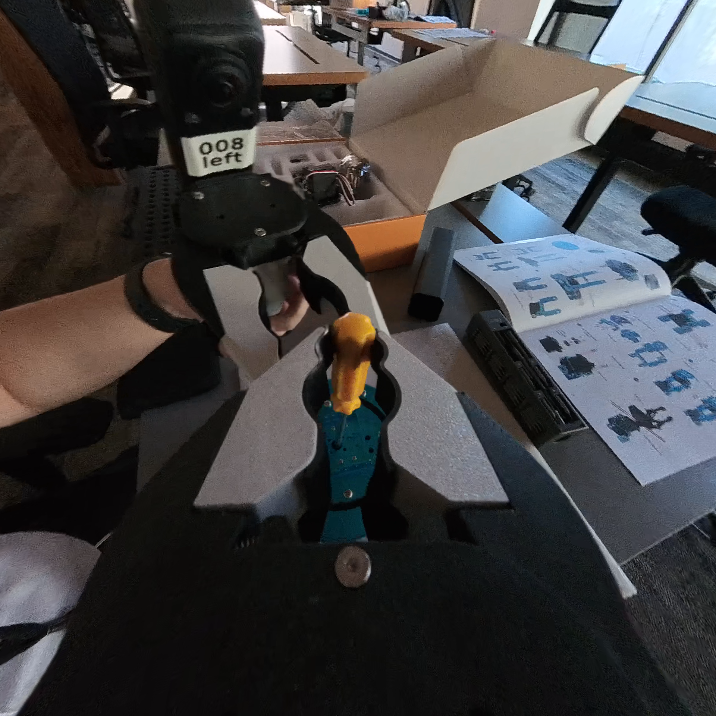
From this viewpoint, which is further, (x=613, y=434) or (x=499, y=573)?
(x=613, y=434)

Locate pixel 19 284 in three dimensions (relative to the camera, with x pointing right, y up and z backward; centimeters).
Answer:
(-163.9, 35.7, -145.7)

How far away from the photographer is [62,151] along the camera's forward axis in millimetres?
1904

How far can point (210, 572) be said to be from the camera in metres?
0.050

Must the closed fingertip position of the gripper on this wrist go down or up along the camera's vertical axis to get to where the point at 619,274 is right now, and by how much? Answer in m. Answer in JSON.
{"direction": "up", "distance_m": 0.116}

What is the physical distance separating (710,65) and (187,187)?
4.025 m

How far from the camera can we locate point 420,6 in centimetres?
383.8

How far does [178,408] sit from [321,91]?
1417mm

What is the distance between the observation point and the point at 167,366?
0.334m

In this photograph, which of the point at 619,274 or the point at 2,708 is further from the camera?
the point at 619,274

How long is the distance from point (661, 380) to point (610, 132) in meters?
1.236

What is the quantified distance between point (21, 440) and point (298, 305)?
42.2 cm

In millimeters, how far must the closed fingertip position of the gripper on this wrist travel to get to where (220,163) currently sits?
124

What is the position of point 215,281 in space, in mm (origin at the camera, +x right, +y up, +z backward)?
(-74, 40, -156)

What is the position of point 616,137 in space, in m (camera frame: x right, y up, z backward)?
(0.933, 0.795, -1.085)

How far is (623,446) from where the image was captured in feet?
1.053

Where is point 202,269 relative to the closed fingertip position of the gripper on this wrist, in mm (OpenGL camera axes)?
(-80, 34, -5)

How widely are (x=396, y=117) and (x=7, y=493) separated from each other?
4.889ft

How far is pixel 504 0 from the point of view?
10.484ft

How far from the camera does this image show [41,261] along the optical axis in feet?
5.150

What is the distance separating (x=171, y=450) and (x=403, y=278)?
0.385m

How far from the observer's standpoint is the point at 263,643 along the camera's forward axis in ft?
0.138

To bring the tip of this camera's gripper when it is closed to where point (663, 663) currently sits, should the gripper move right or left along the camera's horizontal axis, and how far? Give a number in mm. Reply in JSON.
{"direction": "right", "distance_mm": 750}

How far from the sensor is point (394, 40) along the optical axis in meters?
4.981

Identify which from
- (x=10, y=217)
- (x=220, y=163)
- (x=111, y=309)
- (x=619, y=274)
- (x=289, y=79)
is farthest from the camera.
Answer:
(x=10, y=217)

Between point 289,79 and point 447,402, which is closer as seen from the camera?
point 447,402

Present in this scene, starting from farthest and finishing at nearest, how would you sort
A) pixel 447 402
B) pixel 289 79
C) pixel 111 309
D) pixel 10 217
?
pixel 10 217, pixel 289 79, pixel 111 309, pixel 447 402
